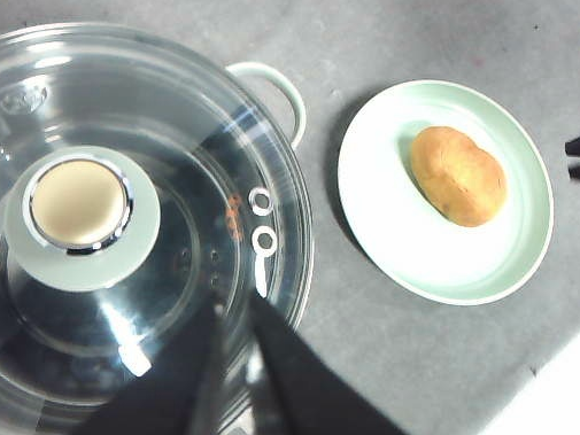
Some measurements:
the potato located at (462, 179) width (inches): 2.4
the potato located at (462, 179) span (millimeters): 92
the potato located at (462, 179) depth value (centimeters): 43.9
